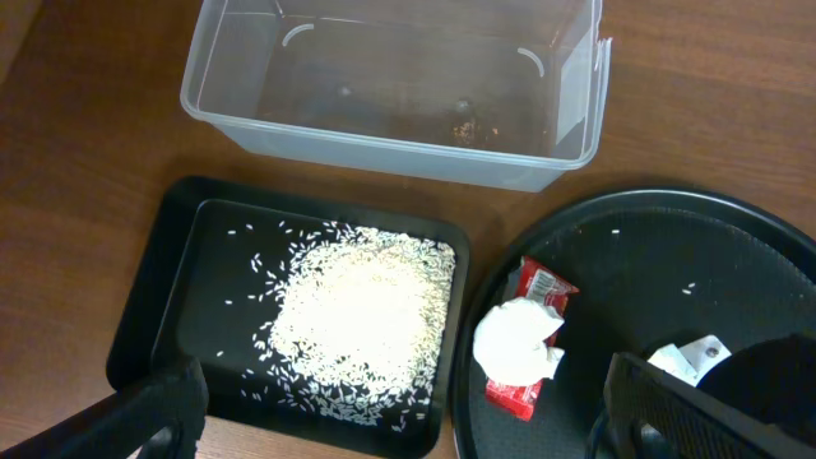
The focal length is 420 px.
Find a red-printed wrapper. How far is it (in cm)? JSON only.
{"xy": [533, 282], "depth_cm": 35.0}
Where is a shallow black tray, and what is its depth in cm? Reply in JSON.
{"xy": [180, 320], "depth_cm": 37.3}
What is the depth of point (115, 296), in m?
0.380
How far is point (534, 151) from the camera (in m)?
0.399
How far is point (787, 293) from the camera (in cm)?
35.9
